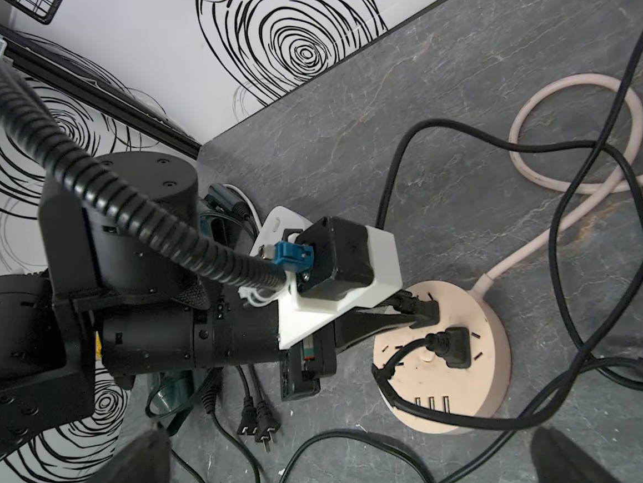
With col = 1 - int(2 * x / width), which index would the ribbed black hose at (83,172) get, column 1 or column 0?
Column 1
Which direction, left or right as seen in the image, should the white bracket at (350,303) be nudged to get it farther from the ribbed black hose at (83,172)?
Right
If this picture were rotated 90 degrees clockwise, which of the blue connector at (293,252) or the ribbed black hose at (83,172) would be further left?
The blue connector
